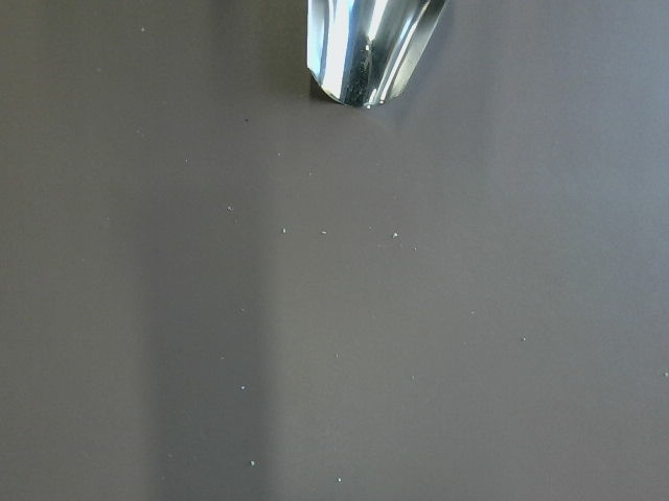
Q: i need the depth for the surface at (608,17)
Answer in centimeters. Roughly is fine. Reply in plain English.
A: The depth is 34 cm.
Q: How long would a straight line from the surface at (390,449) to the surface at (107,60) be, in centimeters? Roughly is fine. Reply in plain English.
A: roughly 35 cm
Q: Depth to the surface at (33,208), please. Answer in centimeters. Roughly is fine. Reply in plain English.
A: Estimated at 35 cm.
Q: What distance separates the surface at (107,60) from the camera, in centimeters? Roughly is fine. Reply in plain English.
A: 35 cm or so.
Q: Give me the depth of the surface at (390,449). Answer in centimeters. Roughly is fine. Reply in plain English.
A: The camera is 36 cm from the surface at (390,449).
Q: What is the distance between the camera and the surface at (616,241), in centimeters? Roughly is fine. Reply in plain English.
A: Roughly 35 cm.
